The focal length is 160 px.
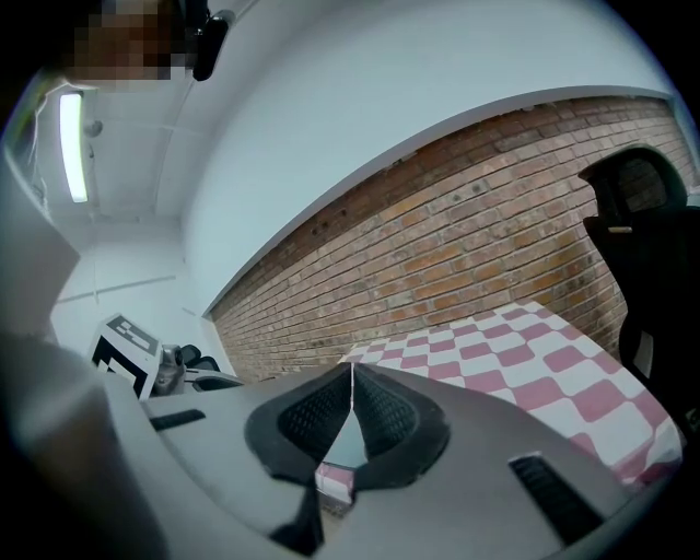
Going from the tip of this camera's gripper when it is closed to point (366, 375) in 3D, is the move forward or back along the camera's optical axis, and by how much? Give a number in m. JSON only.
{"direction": "back", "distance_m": 0.019}

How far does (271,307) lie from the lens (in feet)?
3.676

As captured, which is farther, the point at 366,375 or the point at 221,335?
the point at 221,335

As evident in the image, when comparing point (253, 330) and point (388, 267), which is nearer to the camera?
point (388, 267)

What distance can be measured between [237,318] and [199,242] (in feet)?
3.222

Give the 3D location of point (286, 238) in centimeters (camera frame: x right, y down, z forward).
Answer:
(-39.8, -25.0, 93.6)

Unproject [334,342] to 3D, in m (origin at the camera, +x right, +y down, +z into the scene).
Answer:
(-0.103, 0.351, 0.894)

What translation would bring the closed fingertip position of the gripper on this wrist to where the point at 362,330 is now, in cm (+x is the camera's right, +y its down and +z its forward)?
(5.7, 19.4, 68.7)

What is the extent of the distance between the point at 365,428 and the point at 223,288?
5.252 ft

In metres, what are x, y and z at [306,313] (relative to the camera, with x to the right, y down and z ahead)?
(-0.271, 0.195, 0.953)

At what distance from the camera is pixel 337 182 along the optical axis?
0.580 m

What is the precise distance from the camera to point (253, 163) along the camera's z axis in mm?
805

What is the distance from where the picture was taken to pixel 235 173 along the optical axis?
91.3 centimetres

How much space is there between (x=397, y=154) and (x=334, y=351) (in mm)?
994

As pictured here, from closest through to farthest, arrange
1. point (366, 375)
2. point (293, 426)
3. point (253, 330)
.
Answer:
point (293, 426) < point (366, 375) < point (253, 330)

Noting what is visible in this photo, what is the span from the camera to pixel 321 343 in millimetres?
943

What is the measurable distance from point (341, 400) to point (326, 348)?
91.0 cm

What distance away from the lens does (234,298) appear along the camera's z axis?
1413 millimetres

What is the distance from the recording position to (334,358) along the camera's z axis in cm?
91.3

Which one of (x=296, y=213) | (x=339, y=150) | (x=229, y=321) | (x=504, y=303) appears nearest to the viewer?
(x=504, y=303)

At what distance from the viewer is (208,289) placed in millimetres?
1461

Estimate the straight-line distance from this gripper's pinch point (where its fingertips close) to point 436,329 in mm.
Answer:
613

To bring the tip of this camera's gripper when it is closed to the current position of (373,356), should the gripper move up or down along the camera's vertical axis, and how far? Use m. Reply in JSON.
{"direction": "down", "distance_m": 0.244}

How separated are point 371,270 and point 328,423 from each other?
26.20 inches

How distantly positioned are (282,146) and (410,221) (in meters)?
0.753

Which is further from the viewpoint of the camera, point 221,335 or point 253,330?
point 221,335

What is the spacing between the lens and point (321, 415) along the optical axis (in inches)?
2.77
